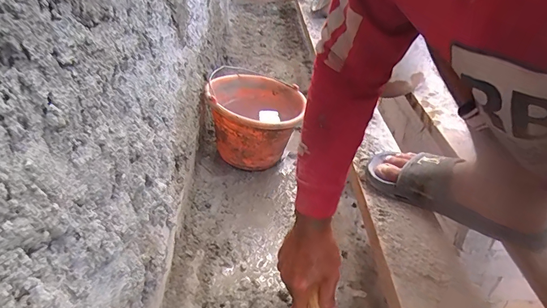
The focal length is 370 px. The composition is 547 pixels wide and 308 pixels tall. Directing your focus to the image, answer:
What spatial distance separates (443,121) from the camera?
2.612ft

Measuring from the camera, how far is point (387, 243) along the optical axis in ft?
1.726

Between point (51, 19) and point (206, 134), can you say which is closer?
point (51, 19)

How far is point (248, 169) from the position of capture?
2.877ft

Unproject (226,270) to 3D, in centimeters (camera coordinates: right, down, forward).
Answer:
(-8.1, 20.3, 64.9)

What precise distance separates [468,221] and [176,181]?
457mm

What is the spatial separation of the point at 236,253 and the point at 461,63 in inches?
21.17

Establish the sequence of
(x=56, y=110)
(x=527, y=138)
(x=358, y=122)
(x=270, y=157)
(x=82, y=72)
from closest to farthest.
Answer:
(x=527, y=138) < (x=56, y=110) < (x=82, y=72) < (x=358, y=122) < (x=270, y=157)

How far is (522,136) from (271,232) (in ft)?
1.773

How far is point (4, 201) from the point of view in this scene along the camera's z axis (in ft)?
0.723

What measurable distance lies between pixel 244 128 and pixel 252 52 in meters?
0.814

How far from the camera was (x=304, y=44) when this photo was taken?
1.602 meters

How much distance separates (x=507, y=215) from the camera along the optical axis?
20.06 inches

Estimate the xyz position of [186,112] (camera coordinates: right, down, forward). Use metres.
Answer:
(-0.162, -0.077, 0.692)

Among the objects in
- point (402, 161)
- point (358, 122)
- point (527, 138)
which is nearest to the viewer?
point (527, 138)

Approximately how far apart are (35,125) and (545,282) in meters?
0.594

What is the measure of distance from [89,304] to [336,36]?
1.149 ft

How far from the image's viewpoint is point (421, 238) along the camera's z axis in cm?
53.2

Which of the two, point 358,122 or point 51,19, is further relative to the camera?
point 358,122

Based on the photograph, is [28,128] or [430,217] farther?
[430,217]

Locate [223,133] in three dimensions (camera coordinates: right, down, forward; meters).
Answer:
(-0.111, -0.046, 0.825)

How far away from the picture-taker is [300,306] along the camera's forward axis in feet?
1.689

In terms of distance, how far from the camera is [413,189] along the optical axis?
1.925 feet
